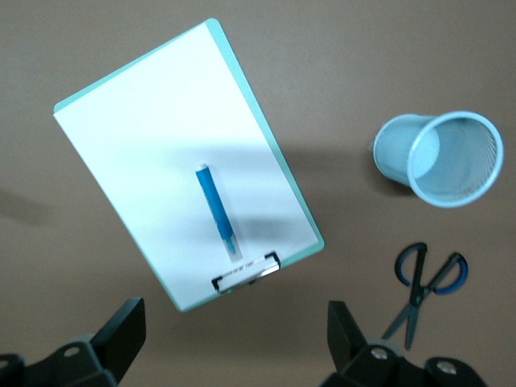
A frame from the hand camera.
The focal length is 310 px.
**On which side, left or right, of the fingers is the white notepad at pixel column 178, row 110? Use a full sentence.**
Relative to my fingers, the white notepad at pixel column 178, row 110 is on my left.

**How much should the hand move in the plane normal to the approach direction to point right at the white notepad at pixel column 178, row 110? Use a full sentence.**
To center the white notepad at pixel column 178, row 110 on the tool axis, the gripper moves 0.084 m to the left and 0.135 m up.

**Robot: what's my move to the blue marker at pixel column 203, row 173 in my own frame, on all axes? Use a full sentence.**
In the tool frame, the blue marker at pixel column 203, row 173 is offset from the fingertips by 0.055 m to the left, 0.060 m up and 0.221 m forward.

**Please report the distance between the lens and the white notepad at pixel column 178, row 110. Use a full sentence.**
The range from the camera to the white notepad at pixel column 178, row 110 is 0.371 m.

